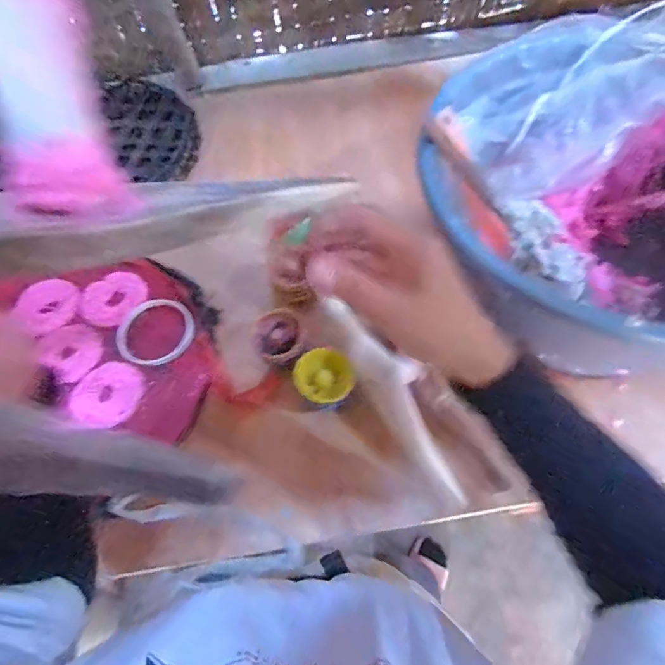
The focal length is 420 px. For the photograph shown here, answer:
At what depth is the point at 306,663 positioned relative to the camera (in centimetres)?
26.6

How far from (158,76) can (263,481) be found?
2.751 ft

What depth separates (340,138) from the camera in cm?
68.6

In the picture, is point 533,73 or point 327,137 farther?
point 327,137

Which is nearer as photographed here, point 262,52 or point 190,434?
point 190,434

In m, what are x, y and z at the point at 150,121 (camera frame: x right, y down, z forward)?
(-0.297, -0.343, 0.686)

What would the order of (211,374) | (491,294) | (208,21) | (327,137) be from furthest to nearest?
1. (208,21)
2. (327,137)
3. (211,374)
4. (491,294)

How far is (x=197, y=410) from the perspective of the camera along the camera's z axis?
47.9 centimetres

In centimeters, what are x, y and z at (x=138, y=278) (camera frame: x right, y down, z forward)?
(-26.3, -7.2, 57.0)

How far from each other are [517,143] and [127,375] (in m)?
0.54

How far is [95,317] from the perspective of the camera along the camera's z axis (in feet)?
1.76

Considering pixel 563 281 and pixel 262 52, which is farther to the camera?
pixel 262 52

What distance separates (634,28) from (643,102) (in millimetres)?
81

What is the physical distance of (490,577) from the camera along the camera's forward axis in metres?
1.11

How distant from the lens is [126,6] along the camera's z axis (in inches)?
30.93

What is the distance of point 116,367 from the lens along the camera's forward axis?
1.663 ft

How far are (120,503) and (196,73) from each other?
84.6 centimetres

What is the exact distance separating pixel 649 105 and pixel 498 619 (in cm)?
114.5

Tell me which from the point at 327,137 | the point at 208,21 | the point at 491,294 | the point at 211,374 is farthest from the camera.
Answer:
the point at 208,21

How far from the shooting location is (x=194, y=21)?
81.8cm

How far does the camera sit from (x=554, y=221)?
0.52m

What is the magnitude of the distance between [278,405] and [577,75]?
521mm

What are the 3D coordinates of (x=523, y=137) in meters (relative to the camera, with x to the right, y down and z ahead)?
(0.222, -0.227, 0.489)
